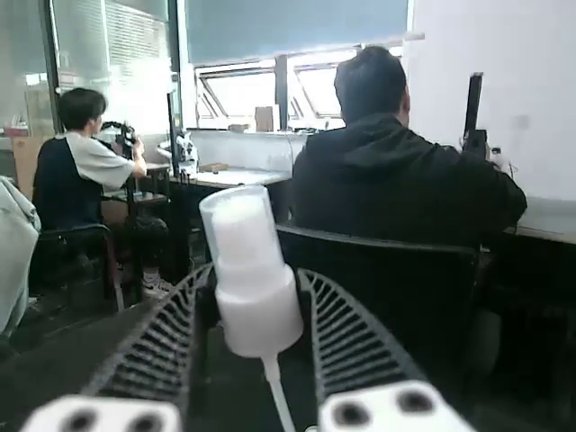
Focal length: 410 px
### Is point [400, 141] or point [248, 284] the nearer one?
Point [248, 284]

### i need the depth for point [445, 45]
1800 mm

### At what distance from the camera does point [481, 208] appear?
710 mm

